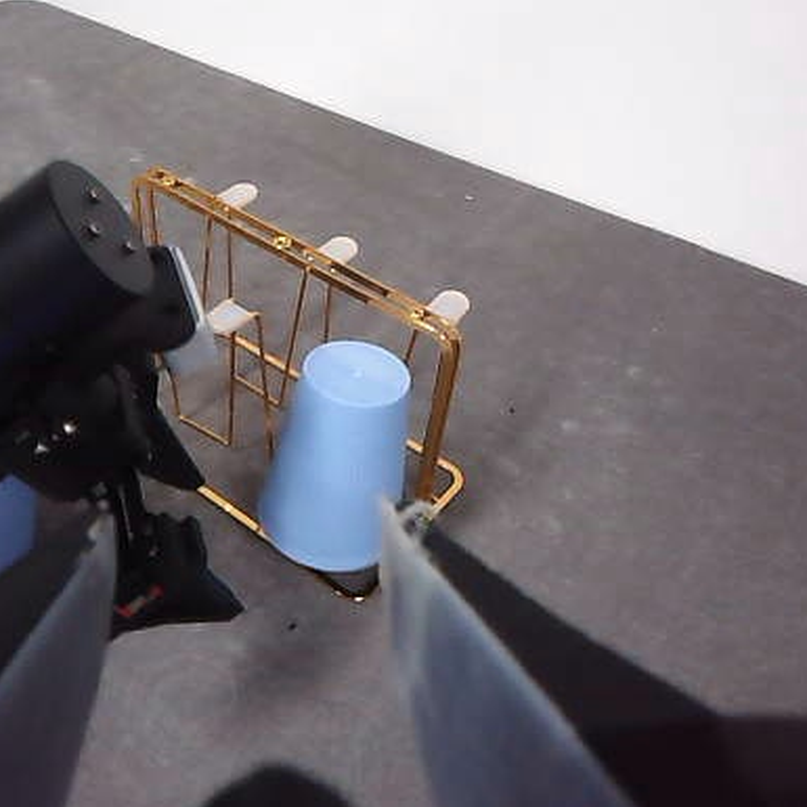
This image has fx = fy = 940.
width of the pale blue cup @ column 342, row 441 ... 3 inches
